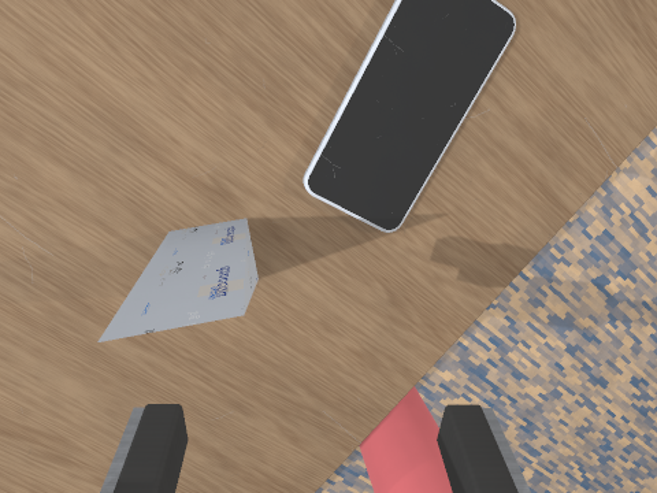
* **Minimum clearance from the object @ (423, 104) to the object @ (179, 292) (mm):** 40
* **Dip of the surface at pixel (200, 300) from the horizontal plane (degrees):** 90
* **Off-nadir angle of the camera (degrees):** 20
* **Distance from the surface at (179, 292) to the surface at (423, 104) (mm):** 174
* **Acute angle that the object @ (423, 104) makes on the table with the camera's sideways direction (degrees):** 61
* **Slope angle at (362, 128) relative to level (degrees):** 0
